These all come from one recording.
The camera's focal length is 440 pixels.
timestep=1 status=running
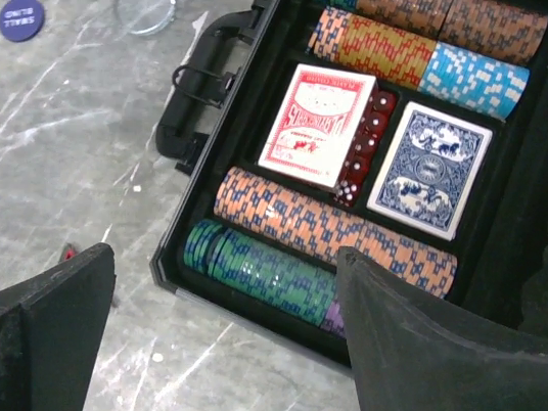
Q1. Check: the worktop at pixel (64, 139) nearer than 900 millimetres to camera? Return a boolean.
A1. True

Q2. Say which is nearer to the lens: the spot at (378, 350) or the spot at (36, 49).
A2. The spot at (378, 350).

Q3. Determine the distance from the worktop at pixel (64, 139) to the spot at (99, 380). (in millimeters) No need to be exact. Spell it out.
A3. Two hundred fourteen millimetres.

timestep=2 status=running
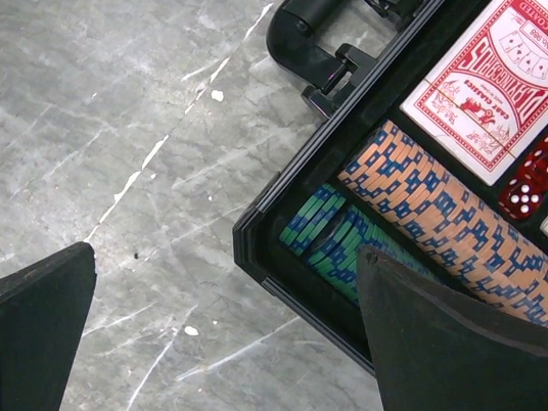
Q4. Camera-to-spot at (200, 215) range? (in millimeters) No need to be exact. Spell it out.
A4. Two hundred sixty-four millimetres.

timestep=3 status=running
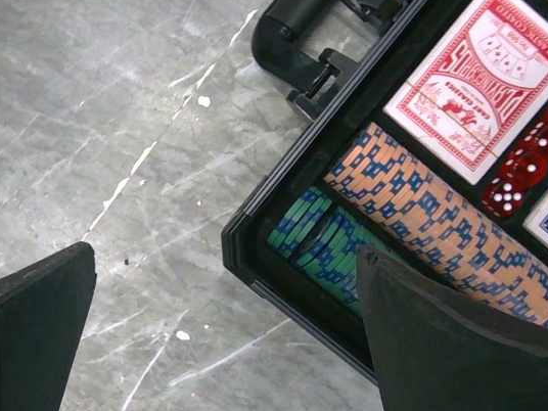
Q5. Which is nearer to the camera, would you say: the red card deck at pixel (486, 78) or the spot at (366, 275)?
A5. The spot at (366, 275).

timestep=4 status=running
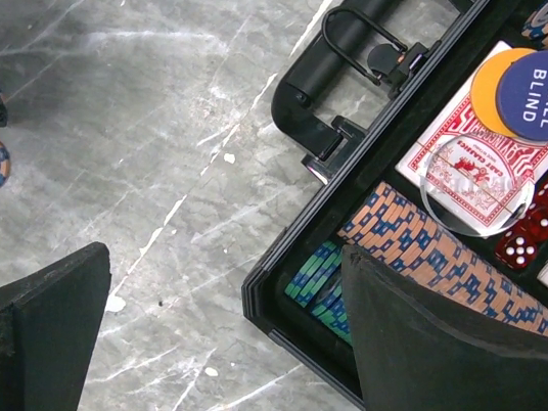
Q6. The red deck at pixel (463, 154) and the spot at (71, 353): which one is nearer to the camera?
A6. The spot at (71, 353).

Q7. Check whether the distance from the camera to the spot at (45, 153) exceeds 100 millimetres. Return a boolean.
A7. True

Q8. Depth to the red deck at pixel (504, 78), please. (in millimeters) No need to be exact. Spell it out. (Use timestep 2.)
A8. Two hundred thirty-nine millimetres.

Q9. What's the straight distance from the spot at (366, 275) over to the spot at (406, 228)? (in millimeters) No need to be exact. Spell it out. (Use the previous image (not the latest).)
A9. One hundred two millimetres.

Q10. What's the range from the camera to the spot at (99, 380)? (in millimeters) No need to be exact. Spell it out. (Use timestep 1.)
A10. Three hundred fifty-seven millimetres.

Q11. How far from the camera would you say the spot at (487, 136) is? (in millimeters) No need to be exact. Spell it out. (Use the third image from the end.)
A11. Two hundred forty-one millimetres.

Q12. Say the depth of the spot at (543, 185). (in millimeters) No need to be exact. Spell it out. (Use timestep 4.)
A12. Two hundred sixty-two millimetres.

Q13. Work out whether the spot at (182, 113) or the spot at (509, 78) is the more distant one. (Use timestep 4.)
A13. The spot at (182, 113).

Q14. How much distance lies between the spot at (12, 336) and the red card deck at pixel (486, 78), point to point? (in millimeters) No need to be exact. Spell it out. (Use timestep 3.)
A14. Two hundred forty-seven millimetres.

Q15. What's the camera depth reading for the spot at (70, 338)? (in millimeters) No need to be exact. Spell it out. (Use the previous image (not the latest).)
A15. One hundred twenty-four millimetres.

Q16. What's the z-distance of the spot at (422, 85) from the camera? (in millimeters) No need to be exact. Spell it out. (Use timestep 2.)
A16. Two hundred thirty-eight millimetres.

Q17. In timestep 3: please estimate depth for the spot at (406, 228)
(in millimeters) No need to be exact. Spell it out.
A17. Two hundred thirty-one millimetres.

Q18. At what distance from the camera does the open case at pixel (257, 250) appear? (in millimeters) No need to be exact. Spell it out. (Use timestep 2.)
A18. Two hundred twenty millimetres.

